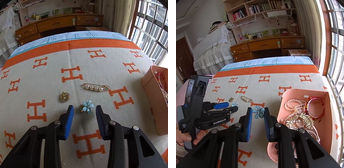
So how far is the wooden desk at <268, 45> from point <254, 52>? In m, please. No need to be exact. Answer in JSON.
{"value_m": 0.30}

Estimate the distance from the camera to point <254, 52>. In m, please. No need to be exact. Answer in JSON.
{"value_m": 1.25}

Please report the distance between the lens and point <238, 39>. In m, please. No need to be exact. Answer in JSON.
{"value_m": 1.37}

What's the z-distance of the wooden desk at <268, 45> from the camera? In m, please. No need to be exact. Answer in JSON.
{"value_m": 1.03}

Can you tell if point <295, 142> is closer to the camera than point <321, 112>? Answer in JSON.
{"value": true}

Tell me how far into the scene point <212, 53> sits, measured from the camera. In m, please. No need to be exact. Answer in JSON.
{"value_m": 1.30}

What's nearer the camera in this picture, point <253, 99> or point <306, 46>? Answer in JSON.
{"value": "point <253, 99>"}

